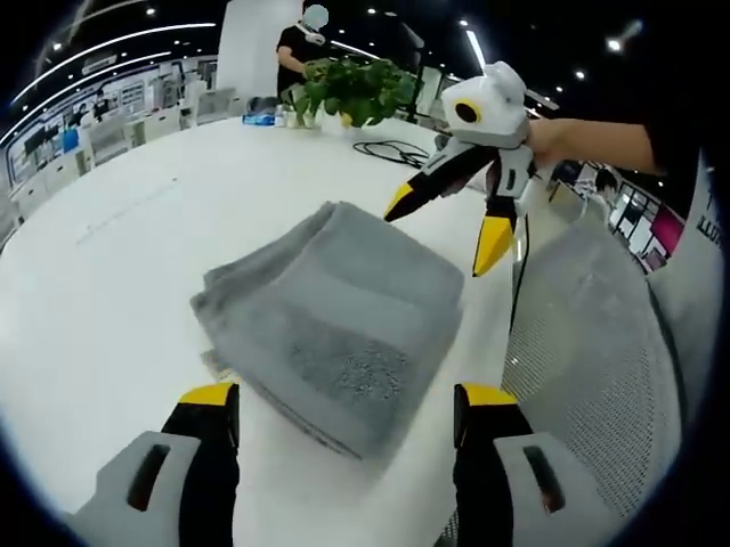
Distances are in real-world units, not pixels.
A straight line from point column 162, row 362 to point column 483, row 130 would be 34.7 cm long.
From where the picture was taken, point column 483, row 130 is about 17.3 cm away.
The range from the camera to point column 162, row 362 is 13.9 cm.
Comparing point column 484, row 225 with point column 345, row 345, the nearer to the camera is point column 345, row 345.
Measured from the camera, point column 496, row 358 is 20.9 cm away.
